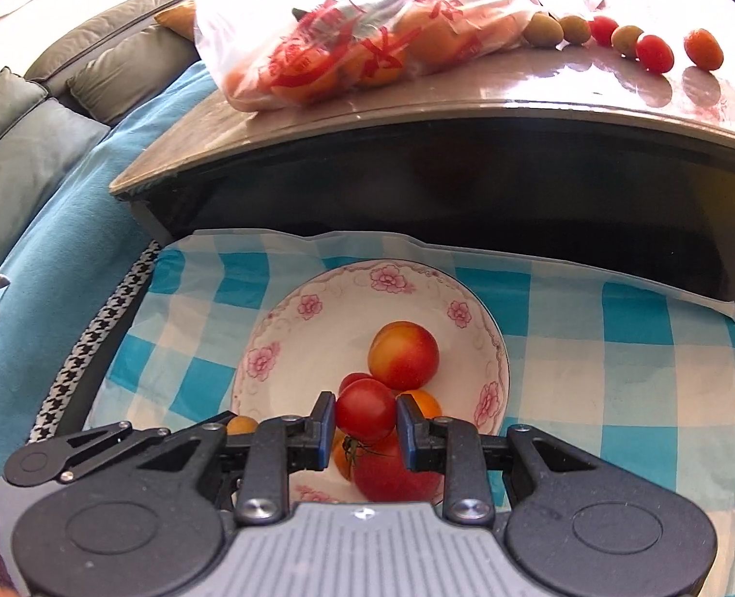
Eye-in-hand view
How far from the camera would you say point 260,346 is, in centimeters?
Roughly 26.1 centimeters.

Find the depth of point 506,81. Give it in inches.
Roughly 6.2 inches.

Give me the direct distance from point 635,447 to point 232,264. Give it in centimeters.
Roughly 36.3 centimeters.

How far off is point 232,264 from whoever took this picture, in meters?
Roughly 0.336 meters.

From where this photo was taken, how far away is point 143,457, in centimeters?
Roughly 6.7 centimeters.

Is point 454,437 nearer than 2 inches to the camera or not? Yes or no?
No.

